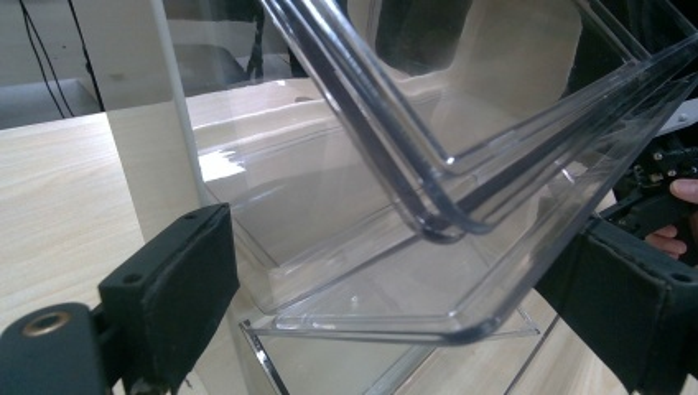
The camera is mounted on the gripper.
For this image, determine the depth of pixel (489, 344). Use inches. Approximately 10.4 in.
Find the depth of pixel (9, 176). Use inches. The depth is 12.3 in.
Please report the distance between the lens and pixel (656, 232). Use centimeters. Somewhere near 34.0 cm.
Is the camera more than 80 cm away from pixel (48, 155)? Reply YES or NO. NO.
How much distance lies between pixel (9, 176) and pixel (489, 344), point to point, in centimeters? Roughly 42.6 cm.
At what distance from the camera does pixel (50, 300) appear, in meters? Estimated at 0.234 m.
